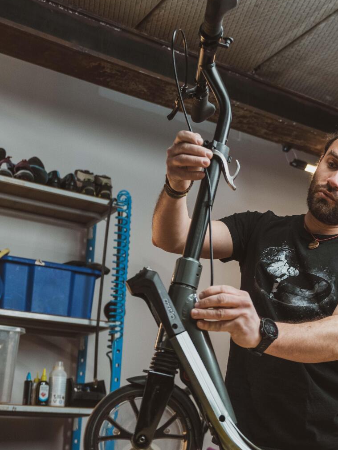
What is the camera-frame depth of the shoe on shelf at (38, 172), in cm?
271.3
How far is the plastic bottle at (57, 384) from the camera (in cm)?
263.1
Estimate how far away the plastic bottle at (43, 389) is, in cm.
259.4
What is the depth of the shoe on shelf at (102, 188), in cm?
290.4
